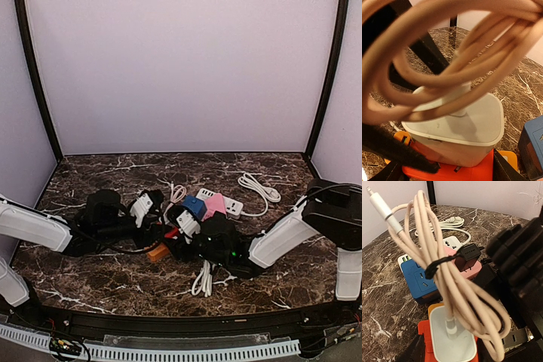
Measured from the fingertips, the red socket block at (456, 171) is 2.6 centimetres away.
